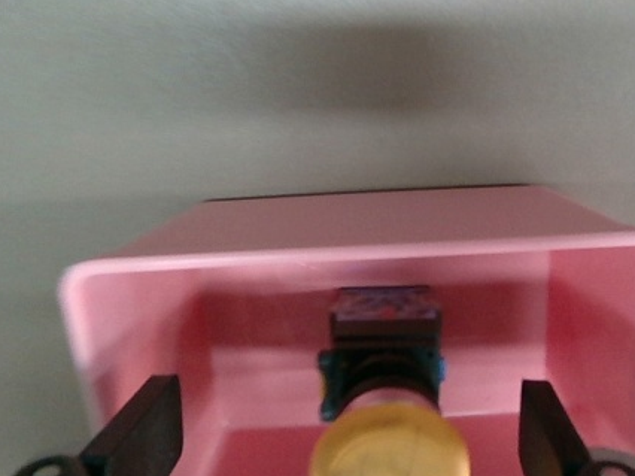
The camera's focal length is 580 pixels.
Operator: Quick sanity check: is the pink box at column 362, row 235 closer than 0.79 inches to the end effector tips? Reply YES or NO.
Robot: NO
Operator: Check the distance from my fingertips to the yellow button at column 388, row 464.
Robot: approximately 0.030 metres
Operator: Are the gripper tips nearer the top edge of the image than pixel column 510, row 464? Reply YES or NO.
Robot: YES
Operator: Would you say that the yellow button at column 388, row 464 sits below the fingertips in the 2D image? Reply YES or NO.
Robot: YES
